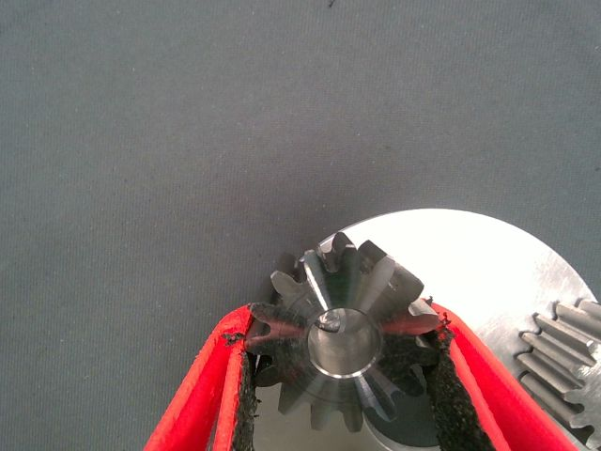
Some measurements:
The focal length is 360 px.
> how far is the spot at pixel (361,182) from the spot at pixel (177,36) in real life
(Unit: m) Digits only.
0.089
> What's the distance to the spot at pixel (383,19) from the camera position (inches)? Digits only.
5.2
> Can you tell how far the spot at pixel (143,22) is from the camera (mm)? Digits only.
135
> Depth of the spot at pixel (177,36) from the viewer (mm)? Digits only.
135
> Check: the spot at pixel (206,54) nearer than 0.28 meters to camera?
yes
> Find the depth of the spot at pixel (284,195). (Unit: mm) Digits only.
137
